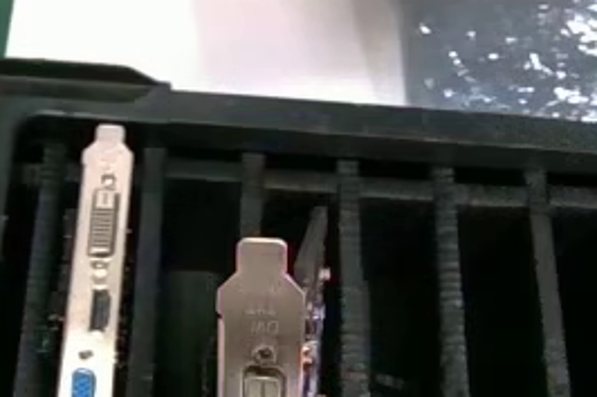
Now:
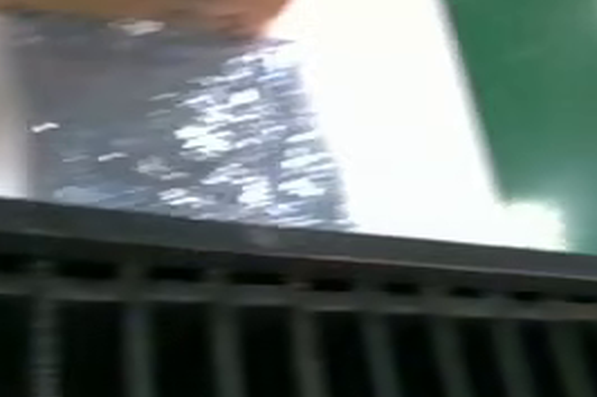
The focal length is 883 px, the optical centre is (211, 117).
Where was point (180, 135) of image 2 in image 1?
[570, 30]
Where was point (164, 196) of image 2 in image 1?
[558, 95]
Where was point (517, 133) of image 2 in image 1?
out of view
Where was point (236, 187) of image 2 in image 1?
out of view
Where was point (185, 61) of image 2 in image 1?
out of view
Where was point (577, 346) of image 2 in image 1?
out of view
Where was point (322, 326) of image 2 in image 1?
out of view
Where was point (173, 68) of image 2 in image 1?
out of view
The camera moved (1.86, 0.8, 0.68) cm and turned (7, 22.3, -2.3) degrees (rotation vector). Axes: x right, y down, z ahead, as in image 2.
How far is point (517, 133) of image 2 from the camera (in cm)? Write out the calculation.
In image 1: out of view, so can't triangulate
Estimated depth ≈ 186.7 cm
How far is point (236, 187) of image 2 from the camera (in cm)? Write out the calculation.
In image 1: out of view, so can't triangulate
Estimated depth ≈ 54.8 cm
